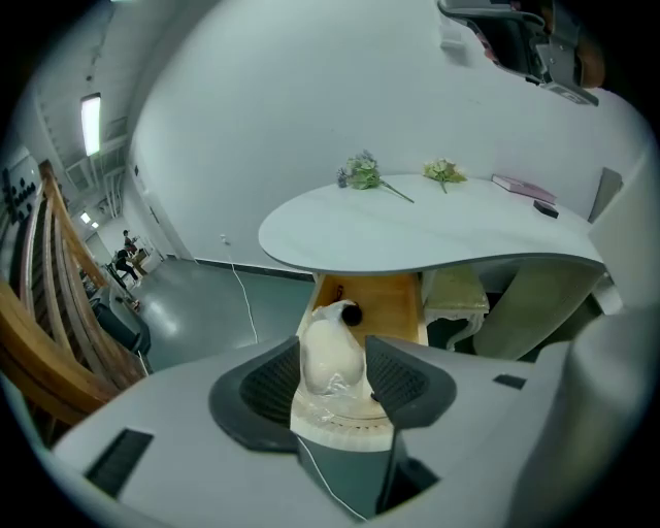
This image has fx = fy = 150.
### Next: the open wooden drawer near column 391, row 304 or pixel column 257, row 186, which is closer to the camera?
[1] the open wooden drawer near column 391, row 304
[2] pixel column 257, row 186
[1] the open wooden drawer near column 391, row 304

### Next: pixel column 358, row 262 or pixel column 249, row 264, which is closer to the camera?
[1] pixel column 358, row 262
[2] pixel column 249, row 264
[1] pixel column 358, row 262

### Next: pixel column 306, row 185 or pixel column 356, row 284, which is closer to the camera?
[1] pixel column 356, row 284
[2] pixel column 306, row 185
[1] pixel column 356, row 284

